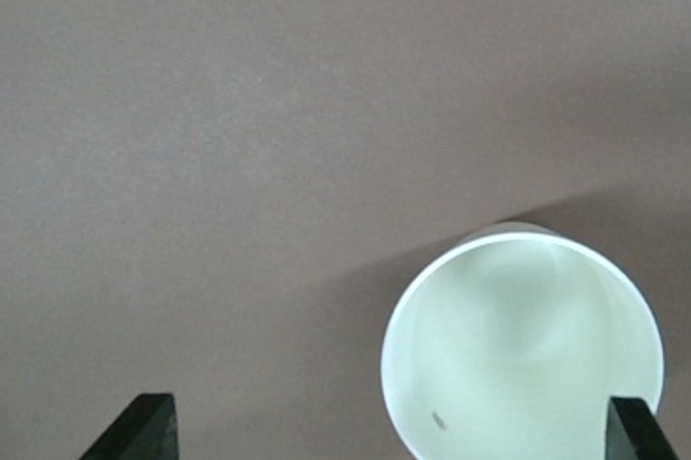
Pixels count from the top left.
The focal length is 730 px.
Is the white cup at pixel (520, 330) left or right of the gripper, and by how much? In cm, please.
About 4.1 cm right.
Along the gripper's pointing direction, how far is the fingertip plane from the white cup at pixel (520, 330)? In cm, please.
About 10.9 cm.
